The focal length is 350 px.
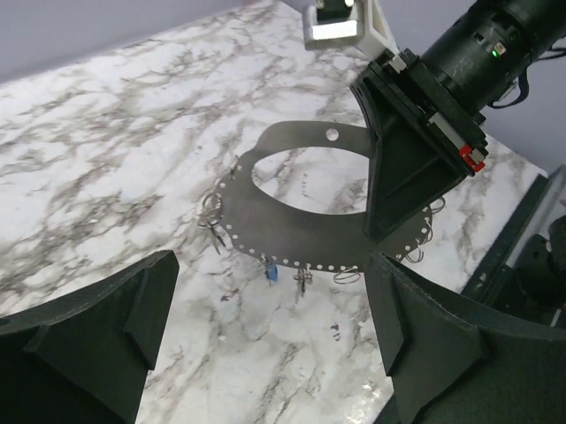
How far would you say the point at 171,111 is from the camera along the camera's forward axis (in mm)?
566

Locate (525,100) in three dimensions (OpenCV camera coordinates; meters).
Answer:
(0.439, -0.213, 0.628)

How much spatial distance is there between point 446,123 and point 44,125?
548 millimetres

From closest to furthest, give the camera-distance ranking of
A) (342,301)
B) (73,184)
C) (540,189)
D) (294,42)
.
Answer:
(342,301) → (73,184) → (540,189) → (294,42)

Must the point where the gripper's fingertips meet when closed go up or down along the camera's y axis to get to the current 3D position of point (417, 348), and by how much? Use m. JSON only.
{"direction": "down", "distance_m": 0.017}

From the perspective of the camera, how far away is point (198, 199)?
0.48 metres

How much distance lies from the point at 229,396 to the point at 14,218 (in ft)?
1.11

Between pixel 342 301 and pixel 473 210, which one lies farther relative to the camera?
pixel 473 210

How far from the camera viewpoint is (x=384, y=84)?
22.4 centimetres

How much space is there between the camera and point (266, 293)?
0.42 metres

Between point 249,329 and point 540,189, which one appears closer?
point 249,329

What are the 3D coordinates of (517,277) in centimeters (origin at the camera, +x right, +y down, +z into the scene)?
(33.0, 8.8, 48.8)

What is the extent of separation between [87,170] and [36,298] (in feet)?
0.61

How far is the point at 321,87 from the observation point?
2.188ft

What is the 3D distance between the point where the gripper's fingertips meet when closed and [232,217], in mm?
130

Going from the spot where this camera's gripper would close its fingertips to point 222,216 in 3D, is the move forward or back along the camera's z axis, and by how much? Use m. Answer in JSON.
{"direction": "forward", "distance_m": 0.126}

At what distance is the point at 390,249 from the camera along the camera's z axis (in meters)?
0.28

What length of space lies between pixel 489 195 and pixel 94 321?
0.64 metres

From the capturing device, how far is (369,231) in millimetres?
270

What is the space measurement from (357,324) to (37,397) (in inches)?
15.35

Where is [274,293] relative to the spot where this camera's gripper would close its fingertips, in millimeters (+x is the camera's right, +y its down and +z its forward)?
(-7, 76, 275)

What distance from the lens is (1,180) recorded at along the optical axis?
0.45m

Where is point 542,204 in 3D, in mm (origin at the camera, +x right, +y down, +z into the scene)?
(441, -20, 589)

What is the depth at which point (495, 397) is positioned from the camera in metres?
0.06

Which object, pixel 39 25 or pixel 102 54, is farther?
pixel 102 54

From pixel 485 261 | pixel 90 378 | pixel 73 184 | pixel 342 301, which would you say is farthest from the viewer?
pixel 485 261

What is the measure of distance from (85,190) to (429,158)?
42.8 centimetres
